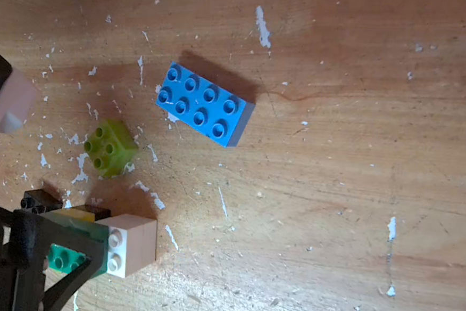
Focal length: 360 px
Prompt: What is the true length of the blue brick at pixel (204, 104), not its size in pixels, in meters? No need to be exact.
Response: approximately 0.07m

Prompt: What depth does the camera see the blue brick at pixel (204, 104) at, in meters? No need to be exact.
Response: approximately 0.24m

